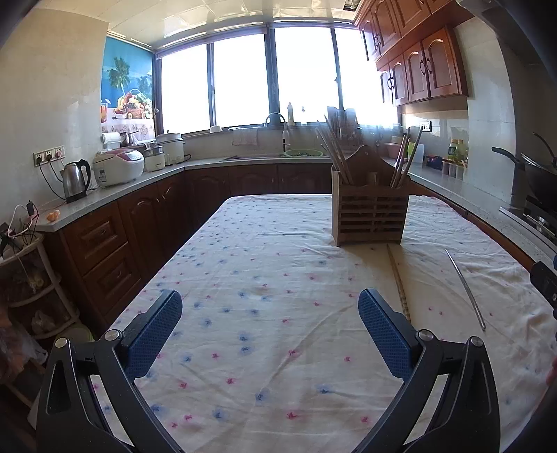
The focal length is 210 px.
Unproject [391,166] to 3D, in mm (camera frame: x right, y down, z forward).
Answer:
(255, -128, 376)

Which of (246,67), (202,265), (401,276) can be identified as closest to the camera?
(401,276)

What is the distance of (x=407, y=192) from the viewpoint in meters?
0.335

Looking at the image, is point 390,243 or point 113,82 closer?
point 390,243

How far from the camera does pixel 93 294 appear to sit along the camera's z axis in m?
0.692

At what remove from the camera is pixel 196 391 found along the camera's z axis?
148 mm

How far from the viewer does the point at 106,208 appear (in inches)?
31.13

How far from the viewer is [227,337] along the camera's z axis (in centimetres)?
21.3

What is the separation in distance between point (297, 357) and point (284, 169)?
4.423 ft

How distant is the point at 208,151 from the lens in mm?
1974

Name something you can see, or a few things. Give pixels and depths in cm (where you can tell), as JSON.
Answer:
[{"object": "white flowered cloth", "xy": [264, 264], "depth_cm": 34.4}, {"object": "kettle", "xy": [75, 179]}]

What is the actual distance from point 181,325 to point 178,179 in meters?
1.413

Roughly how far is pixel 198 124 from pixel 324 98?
134.6 centimetres

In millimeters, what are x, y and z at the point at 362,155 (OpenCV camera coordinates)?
(187, -145, 379)

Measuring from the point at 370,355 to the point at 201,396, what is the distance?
6.62 inches

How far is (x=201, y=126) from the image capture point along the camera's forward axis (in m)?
2.060

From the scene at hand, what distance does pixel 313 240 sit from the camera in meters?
0.409

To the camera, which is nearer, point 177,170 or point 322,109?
point 177,170
